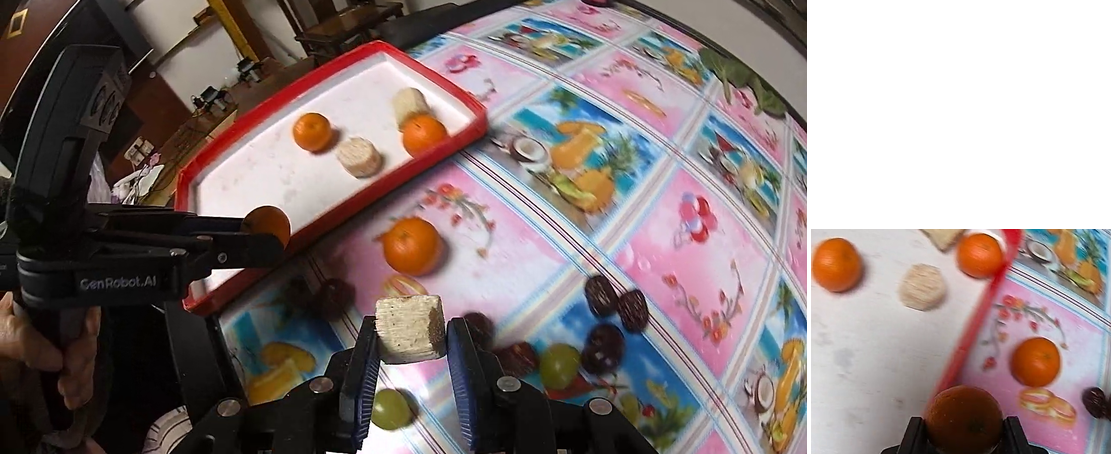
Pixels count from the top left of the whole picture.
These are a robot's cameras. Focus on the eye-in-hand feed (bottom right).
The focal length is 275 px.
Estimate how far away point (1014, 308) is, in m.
0.226
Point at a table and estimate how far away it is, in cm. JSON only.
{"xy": [1066, 275], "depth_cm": 25.8}
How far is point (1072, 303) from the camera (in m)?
0.246
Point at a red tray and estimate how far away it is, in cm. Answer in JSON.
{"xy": [973, 329], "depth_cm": 18.1}
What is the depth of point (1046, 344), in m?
0.187
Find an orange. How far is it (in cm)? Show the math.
Location: (965, 423)
Endpoints: (927, 432), (1002, 415)
Apparent size = sqrt((1002 - 927)^2 + (432 - 415)^2) = 77 px
Real size ≈ 3.3 cm
Depth = focal length * real size / apparent size = 275 * 3.3 / 77 = 11.8 cm
